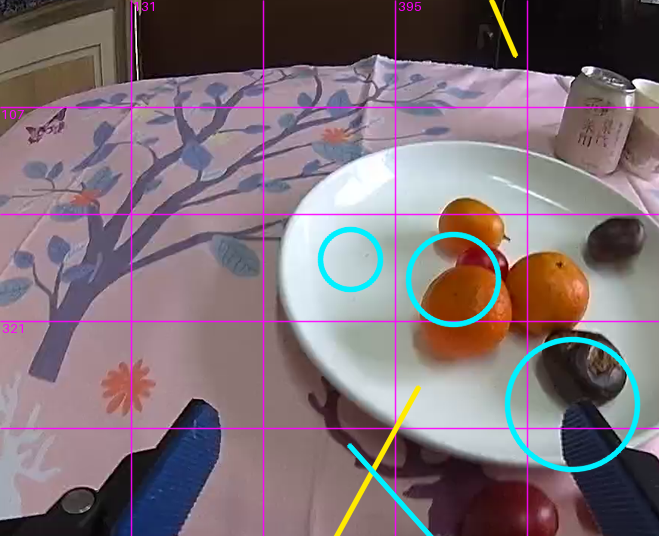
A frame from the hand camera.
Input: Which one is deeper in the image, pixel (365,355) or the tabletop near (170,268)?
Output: tabletop near (170,268)
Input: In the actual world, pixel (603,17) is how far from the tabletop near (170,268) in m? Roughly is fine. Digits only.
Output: 1.11
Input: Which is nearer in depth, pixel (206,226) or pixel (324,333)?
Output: pixel (324,333)
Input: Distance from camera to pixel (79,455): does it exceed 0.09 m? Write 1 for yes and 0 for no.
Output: 1
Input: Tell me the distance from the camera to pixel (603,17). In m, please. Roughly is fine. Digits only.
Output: 0.86
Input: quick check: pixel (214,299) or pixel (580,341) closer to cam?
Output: pixel (580,341)
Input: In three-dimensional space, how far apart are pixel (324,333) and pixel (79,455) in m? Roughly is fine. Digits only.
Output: 0.14
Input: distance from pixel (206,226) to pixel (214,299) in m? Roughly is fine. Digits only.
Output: 0.07
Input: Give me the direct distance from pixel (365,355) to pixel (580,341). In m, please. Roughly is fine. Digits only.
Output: 0.11
